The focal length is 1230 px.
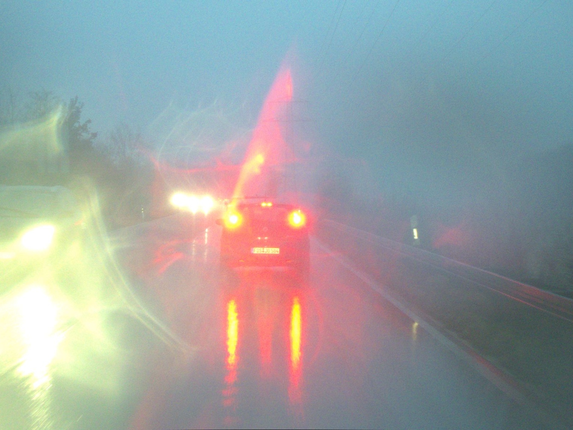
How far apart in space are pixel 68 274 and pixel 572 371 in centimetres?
1394

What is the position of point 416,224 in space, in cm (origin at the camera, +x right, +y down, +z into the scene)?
(236, 17, 2234)

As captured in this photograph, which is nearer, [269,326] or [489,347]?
[489,347]

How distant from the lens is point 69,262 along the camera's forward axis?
22.9 meters

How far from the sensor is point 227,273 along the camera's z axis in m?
21.6

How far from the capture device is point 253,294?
2161 centimetres

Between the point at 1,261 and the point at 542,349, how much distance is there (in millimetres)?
13304

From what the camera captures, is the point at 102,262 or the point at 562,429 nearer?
the point at 562,429

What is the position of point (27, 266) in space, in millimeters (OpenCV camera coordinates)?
(-4784, 948, 22619)

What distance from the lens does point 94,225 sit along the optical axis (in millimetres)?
22983

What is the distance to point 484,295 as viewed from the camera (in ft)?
55.2

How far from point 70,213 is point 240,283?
3.79m

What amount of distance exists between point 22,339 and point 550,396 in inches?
220

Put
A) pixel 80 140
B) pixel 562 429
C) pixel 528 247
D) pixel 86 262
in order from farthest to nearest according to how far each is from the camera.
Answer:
pixel 80 140 > pixel 86 262 > pixel 528 247 > pixel 562 429

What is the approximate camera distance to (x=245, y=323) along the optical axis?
2150 cm

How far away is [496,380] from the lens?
34.0ft

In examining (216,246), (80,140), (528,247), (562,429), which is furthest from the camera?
(80,140)

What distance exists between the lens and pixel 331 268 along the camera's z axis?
21.5 metres

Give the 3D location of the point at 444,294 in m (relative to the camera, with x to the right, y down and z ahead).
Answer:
(2.40, 1.20, 18.75)

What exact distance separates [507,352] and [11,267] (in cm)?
1265

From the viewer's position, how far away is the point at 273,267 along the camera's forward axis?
70.7ft

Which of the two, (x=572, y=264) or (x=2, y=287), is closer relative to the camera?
(x=572, y=264)

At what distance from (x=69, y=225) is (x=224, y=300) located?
3.66m
